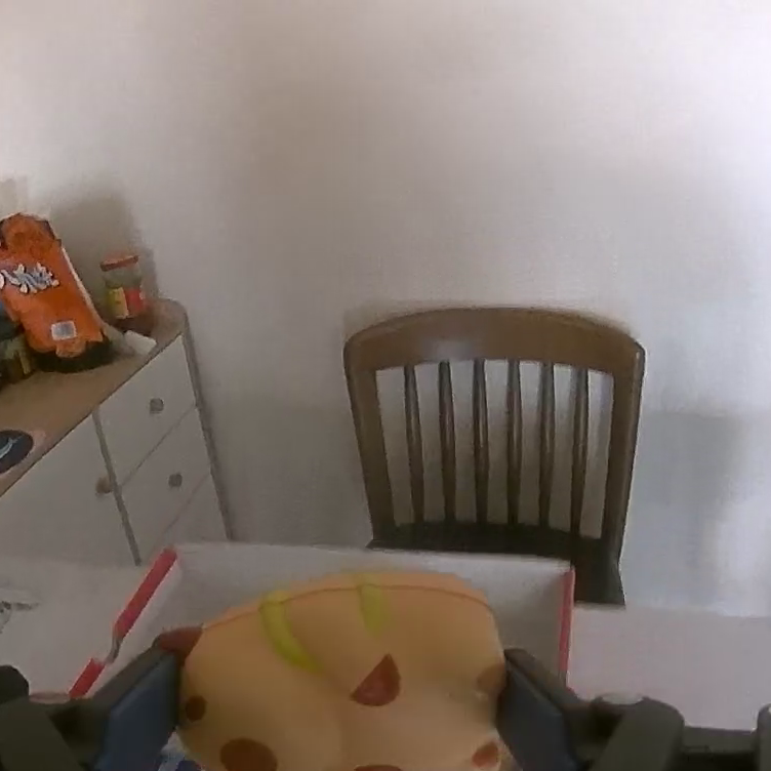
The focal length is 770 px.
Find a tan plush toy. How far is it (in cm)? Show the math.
Pixel: (354, 680)
Edge pixels: (181, 693), (502, 671)
Size in pixels = sqrt((502 - 181)^2 + (693 - 671)^2) = 322 px
True size ≈ 5.5 cm
Depth = focal length * true size / size in pixels = 770 * 5.5 / 322 = 13.2 cm
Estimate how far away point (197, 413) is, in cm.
127.9
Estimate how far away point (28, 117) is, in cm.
110.0
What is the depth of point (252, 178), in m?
1.082
